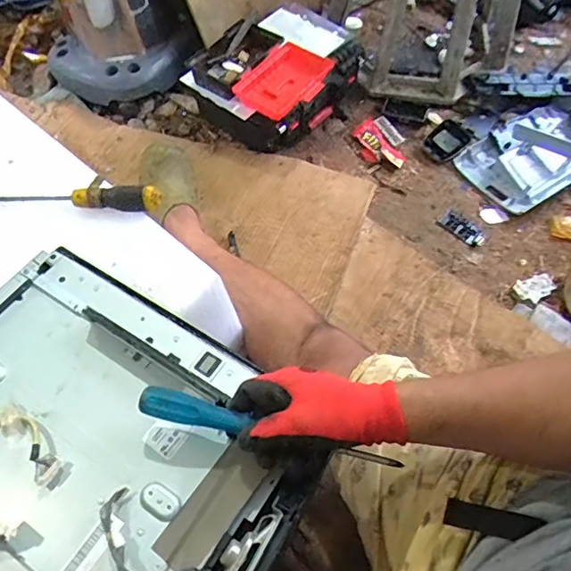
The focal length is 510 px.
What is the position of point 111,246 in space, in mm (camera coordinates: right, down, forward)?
(-227, -51, 669)

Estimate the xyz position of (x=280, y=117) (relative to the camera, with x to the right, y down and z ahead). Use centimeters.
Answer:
(-1.0, -33.8, 103.2)

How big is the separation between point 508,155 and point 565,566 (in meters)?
1.05

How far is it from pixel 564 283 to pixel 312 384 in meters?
0.77

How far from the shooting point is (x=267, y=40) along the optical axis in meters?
1.12

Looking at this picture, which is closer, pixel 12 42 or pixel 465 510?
pixel 465 510

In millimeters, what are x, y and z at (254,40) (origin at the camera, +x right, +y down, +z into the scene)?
(-67, -533, 1118)

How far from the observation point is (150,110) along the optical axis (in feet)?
4.25

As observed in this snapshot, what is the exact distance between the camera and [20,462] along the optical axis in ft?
1.63

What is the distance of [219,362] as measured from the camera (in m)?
0.56

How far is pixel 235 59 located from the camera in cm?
112.1

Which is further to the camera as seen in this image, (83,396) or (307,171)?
(307,171)

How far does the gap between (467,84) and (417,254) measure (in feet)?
1.99

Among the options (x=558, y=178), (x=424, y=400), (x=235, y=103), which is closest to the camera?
(x=424, y=400)

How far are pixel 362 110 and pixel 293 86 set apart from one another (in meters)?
0.26

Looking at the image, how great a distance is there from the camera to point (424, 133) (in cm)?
123.7

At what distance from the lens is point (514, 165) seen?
1197mm

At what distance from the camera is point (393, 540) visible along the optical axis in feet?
1.78

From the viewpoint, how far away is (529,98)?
134.3 cm

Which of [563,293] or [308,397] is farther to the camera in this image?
[563,293]

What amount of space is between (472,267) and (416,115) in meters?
0.42

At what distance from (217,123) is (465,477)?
3.176 feet

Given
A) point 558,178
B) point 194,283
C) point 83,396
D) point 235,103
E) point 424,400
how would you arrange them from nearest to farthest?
point 424,400 → point 83,396 → point 194,283 → point 235,103 → point 558,178
